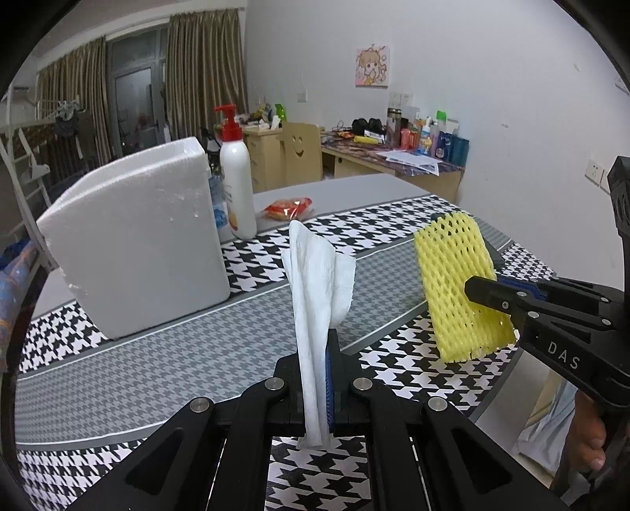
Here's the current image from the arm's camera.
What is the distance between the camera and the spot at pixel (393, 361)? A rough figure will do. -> 20 cm
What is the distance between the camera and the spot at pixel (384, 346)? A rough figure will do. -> 22 cm
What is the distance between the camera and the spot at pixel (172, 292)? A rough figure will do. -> 21 cm
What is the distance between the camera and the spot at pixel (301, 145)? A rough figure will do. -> 108 cm
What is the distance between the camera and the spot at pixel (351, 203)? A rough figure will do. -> 46 cm
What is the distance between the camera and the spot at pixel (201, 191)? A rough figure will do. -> 17 cm
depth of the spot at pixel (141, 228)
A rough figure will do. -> 16 cm
